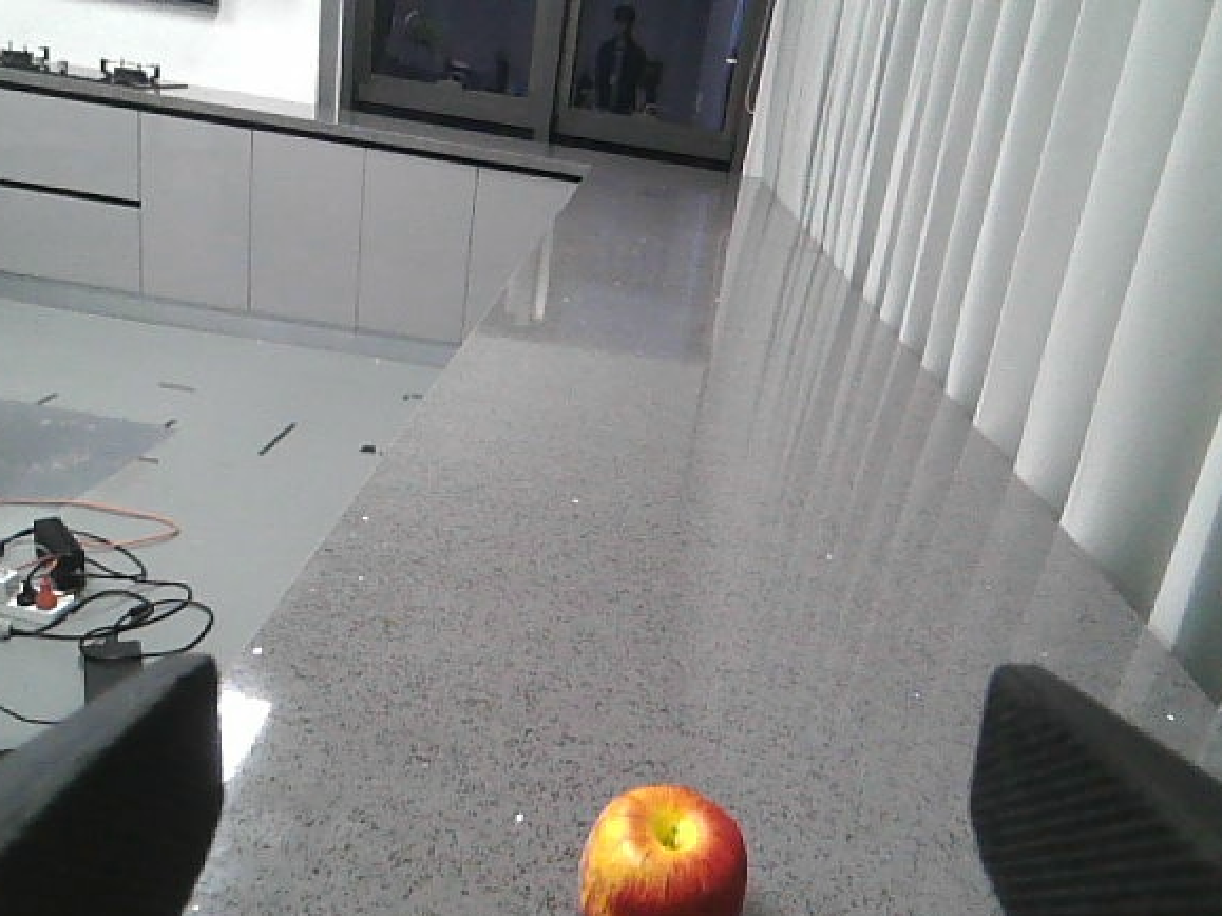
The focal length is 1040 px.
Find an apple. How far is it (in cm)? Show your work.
Location: (665, 874)
Edges: (581, 878), (746, 878)
Apparent size = 746 - 581 = 165 px
Physical size ≈ 6.9 cm
Distance from the camera = focal length · physical size / apparent size = 1040 · 6.9 / 165 = 43.5 cm
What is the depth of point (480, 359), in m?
1.27
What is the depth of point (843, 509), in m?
0.99
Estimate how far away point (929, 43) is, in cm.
181.8
